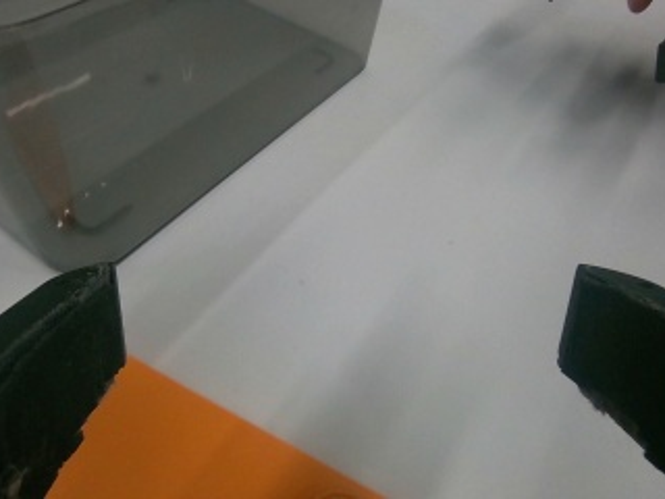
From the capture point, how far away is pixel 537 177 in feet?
0.805

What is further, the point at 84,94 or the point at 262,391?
the point at 262,391

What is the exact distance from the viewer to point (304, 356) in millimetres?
164

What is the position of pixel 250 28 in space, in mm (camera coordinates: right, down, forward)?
(-31, -82, 164)

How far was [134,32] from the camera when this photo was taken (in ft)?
0.395

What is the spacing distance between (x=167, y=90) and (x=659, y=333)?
0.143 m

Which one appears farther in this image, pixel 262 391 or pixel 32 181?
pixel 262 391

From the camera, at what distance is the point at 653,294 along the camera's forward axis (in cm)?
7.5

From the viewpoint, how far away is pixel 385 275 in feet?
0.628

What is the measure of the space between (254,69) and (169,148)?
1.95 inches

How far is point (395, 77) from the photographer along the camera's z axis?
0.283 m

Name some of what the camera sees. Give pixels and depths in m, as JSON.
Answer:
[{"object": "orange case", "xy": [204, 448], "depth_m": 0.135}]

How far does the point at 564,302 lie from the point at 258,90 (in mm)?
159

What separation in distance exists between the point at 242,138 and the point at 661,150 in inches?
9.76

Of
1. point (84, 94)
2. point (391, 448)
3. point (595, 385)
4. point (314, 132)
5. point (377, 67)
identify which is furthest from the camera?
point (377, 67)

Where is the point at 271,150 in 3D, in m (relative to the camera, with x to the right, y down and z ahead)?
(-0.031, -0.050, 0.226)

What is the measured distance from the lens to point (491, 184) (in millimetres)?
237

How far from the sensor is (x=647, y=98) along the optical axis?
31.4 cm
